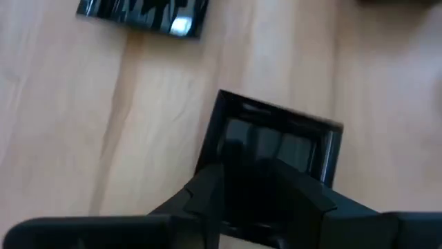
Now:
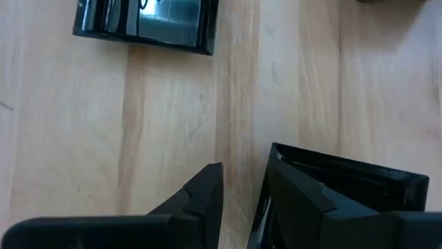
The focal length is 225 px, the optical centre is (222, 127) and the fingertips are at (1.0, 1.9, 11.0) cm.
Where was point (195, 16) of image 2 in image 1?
[190, 6]
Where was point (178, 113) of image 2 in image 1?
[166, 97]
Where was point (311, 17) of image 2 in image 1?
[308, 16]
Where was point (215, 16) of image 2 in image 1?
[206, 4]
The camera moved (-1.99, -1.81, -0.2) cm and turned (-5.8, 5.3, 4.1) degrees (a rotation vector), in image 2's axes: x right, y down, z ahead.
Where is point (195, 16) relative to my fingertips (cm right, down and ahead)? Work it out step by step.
Same point in image 1: (190, 6)
Lens distortion: small
Without the rotation = (190, 6) rotated by (5.8, -5.3, -4.1) degrees = (155, -24)
Shift in x = 155 - 195 = -40 px
Pixels from centre = 155 - 222 = -67 px
Depth = (focal length × move right - pixels from centre × move ahead) / shift = (225 × (-1.99) - (-67) × (-0.2)) / (-40) = (-447.75 - 13.4) / (-40) = -461.15 / (-40) = 11.5 cm
Right of the camera = (x - centre x) × depth / focal length = (195 - 222) × 11.5 / 225 = -1.4 cm
Down from the camera = (y - centre y) × depth / focal length = (16 - 127) × 11.5 / 225 = -5.7 cm
Offset = (right, down, depth) - fingertips = (-1.4, -5.7, 11.5) - (1.0, 1.9, 11.0) = (-2.4, -7.6, 0.5) cm
If I closed now, would that point be between the fingertips? no
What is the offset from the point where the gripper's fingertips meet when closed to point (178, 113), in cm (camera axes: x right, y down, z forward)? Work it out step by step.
Same point in image 1: (166, 97)
Lens distortion: small
Without the rotation = (166, 97) rotated by (5.8, -5.3, -4.1) degrees = (139, 77)
Shift in x = 139 - 178 = -39 px
Pixels from centre = 139 - 222 = -83 px
Depth = (focal length × move right - pixels from centre × move ahead) / shift = (225 × (-1.99) - (-83) × (-0.2)) / (-39) = (-447.75 - 16.6) / (-39) = -464.35 / (-39) = 11.9 cm
Right of the camera = (x - centre x) × depth / focal length = (178 - 222) × 11.9 / 225 = -2.3 cm
Down from the camera = (y - centre y) × depth / focal length = (113 - 127) × 11.9 / 225 = -0.7 cm
Offset = (right, down, depth) - fingertips = (-2.3, -0.7, 11.9) - (1.0, 1.9, 11.0) = (-3.3, -2.6, 0.9) cm
If I closed now, would that point be between the fingertips? no
